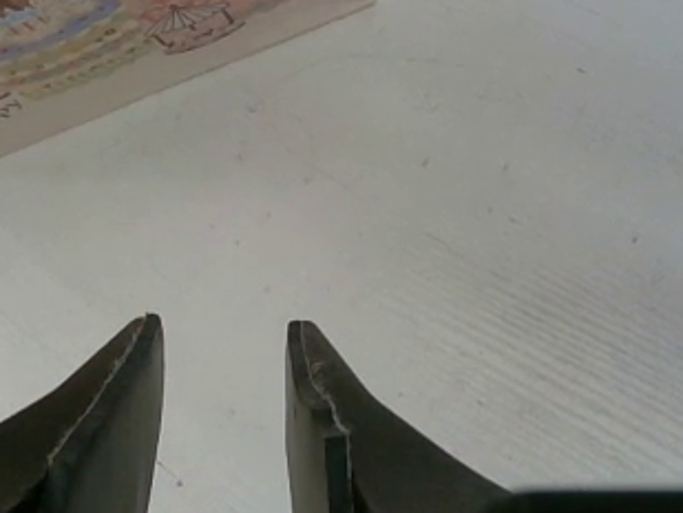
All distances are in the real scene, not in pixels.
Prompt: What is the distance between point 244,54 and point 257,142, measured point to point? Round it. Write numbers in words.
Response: four centimetres

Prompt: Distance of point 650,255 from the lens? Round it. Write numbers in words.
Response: thirty-two centimetres

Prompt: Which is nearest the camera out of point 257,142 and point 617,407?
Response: point 617,407

